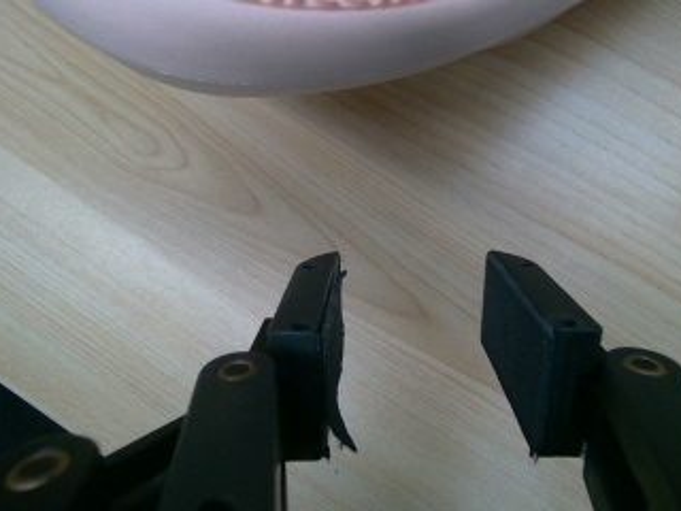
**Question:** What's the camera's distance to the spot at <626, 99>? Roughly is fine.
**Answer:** roughly 0.18 m

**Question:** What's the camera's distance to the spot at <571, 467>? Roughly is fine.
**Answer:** roughly 0.17 m

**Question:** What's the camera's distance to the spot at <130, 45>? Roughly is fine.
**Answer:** roughly 0.10 m

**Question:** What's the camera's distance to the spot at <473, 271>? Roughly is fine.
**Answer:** roughly 0.18 m

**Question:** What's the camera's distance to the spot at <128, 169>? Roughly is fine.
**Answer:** roughly 0.20 m

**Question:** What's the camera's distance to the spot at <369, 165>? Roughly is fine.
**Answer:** roughly 0.19 m

